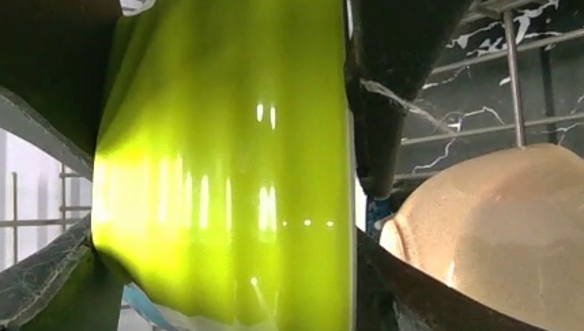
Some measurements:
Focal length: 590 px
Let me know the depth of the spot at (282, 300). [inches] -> 3.6 in
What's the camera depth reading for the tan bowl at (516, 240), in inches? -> 8.0 in
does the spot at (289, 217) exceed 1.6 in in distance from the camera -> Yes
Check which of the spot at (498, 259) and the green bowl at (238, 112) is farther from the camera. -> The spot at (498, 259)
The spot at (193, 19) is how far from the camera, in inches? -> 4.0 in
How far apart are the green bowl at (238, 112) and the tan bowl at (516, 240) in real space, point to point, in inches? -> 5.5 in
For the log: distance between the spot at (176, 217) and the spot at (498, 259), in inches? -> 5.5 in
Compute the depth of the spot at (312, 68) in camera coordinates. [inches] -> 3.7 in
